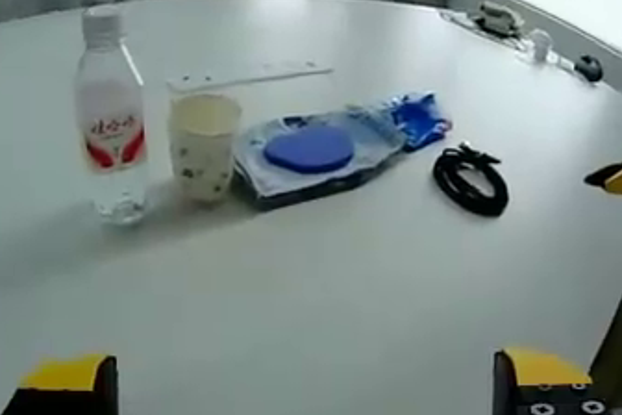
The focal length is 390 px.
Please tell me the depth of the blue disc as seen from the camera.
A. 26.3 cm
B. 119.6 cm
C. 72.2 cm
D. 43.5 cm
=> D.
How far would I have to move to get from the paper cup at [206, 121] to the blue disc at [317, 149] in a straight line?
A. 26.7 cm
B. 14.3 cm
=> B.
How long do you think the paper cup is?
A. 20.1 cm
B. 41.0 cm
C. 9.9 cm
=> C.
